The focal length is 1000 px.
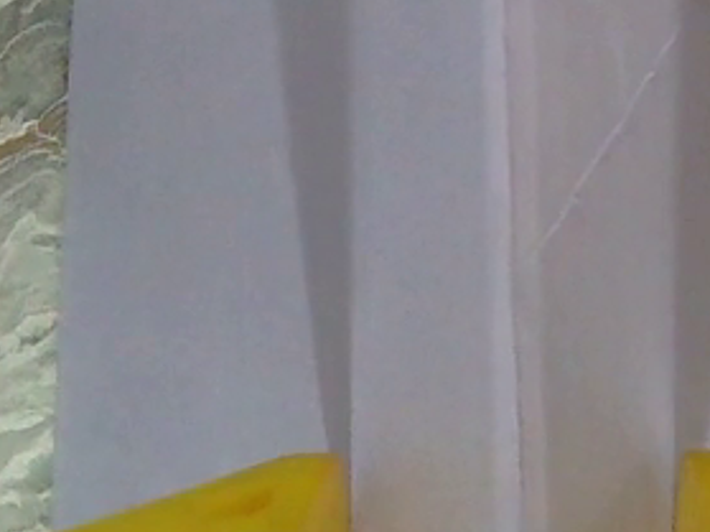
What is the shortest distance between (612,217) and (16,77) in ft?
0.48

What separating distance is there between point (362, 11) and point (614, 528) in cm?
5.1

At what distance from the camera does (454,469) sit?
8.4 centimetres

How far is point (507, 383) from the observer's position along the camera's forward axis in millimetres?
80

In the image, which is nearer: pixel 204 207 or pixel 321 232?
pixel 321 232

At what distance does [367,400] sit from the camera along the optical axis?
94 millimetres

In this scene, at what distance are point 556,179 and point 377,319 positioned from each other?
2.2 cm

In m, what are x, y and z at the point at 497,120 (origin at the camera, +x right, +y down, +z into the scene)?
(0.011, -0.012, 0.078)

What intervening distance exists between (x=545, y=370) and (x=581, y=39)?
0.03m

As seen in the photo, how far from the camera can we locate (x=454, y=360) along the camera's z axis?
8.3 centimetres

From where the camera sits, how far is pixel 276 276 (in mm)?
118

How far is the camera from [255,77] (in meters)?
0.12

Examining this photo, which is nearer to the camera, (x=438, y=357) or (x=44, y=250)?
(x=438, y=357)

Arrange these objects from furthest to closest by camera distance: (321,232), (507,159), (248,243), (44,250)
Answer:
1. (44,250)
2. (248,243)
3. (321,232)
4. (507,159)

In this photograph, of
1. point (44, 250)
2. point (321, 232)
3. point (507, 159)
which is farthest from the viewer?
point (44, 250)

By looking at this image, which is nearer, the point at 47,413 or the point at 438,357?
the point at 438,357

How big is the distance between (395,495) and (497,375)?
0.055 feet

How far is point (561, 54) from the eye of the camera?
8.0 centimetres

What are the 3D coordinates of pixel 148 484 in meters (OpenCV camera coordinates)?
(-0.030, 0.032, 0.159)

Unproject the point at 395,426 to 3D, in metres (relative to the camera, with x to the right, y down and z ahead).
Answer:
(0.004, 0.014, 0.090)

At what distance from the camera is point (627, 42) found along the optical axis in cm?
8.3

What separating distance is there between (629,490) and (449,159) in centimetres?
3.2

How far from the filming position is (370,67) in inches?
3.60
